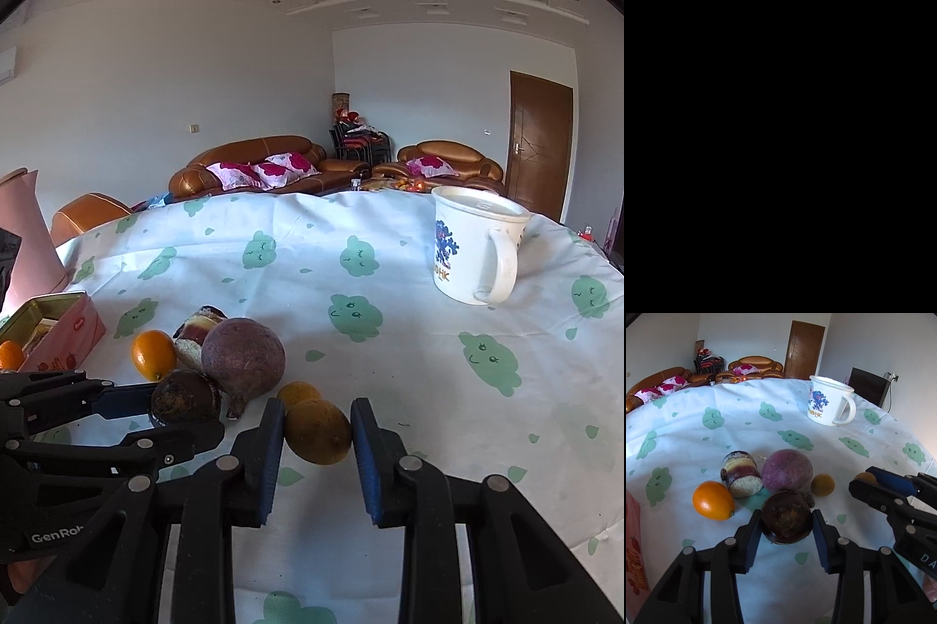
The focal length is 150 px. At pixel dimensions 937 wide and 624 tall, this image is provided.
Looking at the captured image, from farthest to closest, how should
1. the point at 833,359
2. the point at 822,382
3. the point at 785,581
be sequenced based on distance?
the point at 833,359
the point at 822,382
the point at 785,581

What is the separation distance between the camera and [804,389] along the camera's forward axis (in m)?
0.35

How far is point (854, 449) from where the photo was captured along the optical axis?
0.805ft

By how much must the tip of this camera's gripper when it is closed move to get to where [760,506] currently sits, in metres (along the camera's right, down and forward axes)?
(-0.027, -0.004, 0.014)

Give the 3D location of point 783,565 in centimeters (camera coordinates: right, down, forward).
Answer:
(0.1, 8.1, 10.3)

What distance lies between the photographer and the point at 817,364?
126.90 inches

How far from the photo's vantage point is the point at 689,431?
224 mm

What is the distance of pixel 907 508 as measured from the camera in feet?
0.22

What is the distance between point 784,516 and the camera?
0.329 ft

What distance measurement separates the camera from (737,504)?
141 mm

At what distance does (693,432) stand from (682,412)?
0.224 ft

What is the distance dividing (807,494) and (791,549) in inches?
2.05

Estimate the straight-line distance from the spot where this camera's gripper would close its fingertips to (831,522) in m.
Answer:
0.05

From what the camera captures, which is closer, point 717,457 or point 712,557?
point 712,557

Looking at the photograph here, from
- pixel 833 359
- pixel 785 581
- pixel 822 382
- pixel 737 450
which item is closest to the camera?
pixel 785 581

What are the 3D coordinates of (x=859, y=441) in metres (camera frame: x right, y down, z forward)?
(0.164, -0.058, 0.272)

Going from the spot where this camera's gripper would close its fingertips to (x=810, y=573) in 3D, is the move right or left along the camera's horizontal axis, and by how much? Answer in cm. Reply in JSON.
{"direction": "right", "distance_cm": 1.9}

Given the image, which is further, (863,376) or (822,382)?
(863,376)

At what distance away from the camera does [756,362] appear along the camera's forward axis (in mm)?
2795

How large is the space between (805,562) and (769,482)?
0.258ft

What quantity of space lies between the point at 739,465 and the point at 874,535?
16.4 centimetres

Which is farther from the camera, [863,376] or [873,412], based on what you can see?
[863,376]

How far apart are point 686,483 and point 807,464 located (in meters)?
0.14

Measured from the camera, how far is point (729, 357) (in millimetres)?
2898

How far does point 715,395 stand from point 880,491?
1.066ft

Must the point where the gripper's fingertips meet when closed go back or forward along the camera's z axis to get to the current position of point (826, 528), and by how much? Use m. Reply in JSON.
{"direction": "back", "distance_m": 0.040}

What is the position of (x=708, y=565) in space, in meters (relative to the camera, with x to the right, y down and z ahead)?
(-0.042, 0.053, 0.061)
